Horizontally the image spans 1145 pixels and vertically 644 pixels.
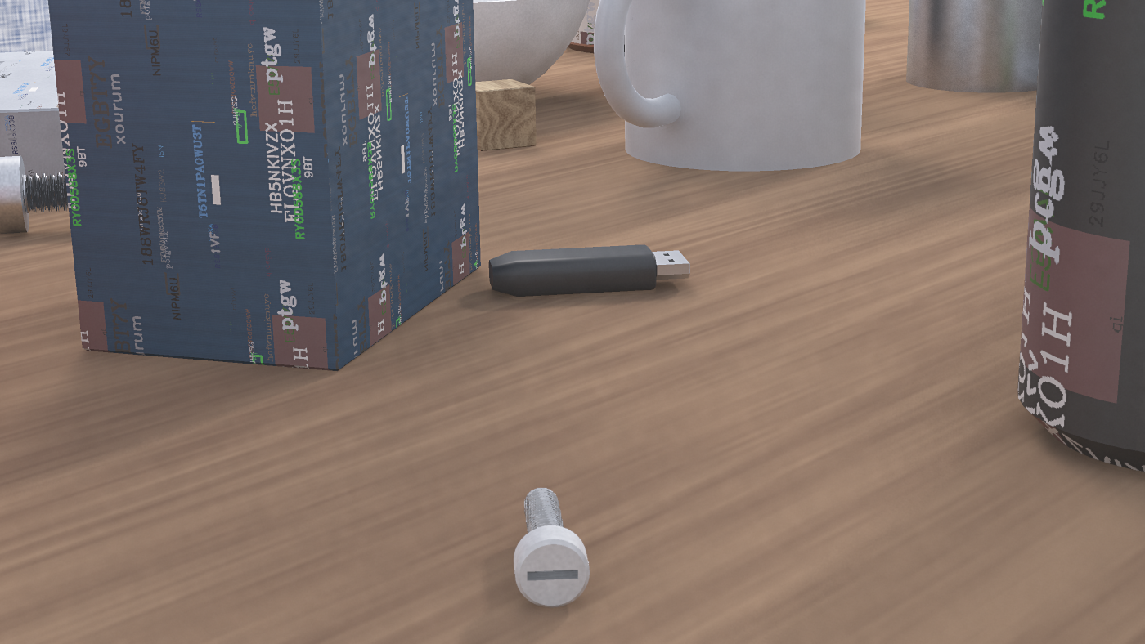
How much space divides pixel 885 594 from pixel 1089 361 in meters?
0.07

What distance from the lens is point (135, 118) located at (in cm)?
37.2

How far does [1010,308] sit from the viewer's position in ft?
1.37

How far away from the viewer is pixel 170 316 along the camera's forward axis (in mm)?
383

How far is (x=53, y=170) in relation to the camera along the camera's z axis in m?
0.56

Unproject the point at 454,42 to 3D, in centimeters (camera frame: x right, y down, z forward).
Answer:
(-3.0, -7.1, 43.0)

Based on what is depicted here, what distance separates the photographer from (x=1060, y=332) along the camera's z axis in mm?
313

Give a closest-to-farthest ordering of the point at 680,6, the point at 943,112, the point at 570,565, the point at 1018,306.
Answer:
the point at 570,565, the point at 1018,306, the point at 680,6, the point at 943,112

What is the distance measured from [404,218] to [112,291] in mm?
70

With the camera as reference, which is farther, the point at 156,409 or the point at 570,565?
the point at 156,409

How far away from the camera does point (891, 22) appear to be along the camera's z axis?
3.296 feet

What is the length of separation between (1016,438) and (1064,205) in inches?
1.93

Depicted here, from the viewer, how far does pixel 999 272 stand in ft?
1.48

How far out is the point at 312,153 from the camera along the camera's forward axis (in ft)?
1.19

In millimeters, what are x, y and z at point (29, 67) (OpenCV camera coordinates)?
(-206, -97, 646)

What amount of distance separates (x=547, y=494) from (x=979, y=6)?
51.3cm

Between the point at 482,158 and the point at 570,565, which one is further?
the point at 482,158

